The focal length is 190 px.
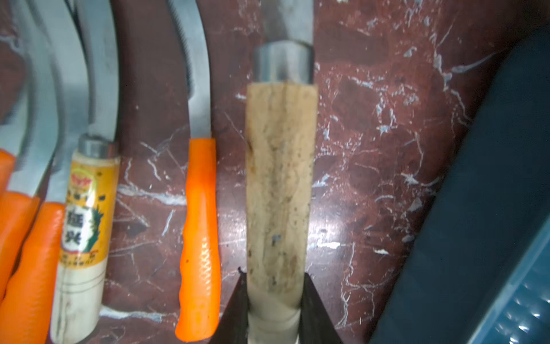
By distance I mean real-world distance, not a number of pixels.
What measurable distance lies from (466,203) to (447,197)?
0.58 inches

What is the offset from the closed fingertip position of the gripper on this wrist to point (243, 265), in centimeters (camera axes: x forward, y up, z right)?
(6.5, -2.3, -2.6)

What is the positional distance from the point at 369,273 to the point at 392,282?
0.030 m

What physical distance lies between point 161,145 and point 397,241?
20.9cm

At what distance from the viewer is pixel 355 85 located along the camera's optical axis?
13.3 centimetres

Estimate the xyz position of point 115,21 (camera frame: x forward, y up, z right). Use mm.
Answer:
(102, 75, -85)

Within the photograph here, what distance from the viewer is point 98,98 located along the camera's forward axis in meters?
0.106

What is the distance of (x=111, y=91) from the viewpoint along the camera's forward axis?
4.19 inches

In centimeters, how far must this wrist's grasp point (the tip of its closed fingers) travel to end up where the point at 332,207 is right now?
8.1

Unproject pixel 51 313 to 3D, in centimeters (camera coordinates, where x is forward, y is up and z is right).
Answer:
(12.7, -8.8, -14.7)

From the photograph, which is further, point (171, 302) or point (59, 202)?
point (171, 302)

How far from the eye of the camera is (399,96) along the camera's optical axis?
0.140 m

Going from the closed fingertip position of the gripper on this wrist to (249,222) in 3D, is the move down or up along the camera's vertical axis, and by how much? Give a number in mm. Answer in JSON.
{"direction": "up", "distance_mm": 35}

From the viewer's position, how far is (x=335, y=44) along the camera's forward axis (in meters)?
0.124

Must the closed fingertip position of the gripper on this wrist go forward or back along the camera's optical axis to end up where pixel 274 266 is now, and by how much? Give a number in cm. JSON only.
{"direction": "back", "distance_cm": 3.2}

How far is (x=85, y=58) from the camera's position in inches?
4.02

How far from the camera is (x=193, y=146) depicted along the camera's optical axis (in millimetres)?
121

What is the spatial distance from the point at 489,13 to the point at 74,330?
0.346 m

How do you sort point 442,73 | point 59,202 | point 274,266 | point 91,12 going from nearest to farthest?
point 274,266 < point 91,12 < point 59,202 < point 442,73

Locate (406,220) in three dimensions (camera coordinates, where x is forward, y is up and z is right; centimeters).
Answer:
(17.3, -4.1, 11.8)

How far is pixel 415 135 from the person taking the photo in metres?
0.151

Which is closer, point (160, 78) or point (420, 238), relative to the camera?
point (160, 78)

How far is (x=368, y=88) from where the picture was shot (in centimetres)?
13.5

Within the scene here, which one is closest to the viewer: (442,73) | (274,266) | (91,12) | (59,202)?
(274,266)

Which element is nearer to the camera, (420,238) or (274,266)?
(274,266)

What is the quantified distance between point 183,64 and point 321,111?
9.1cm

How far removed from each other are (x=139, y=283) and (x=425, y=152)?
247mm
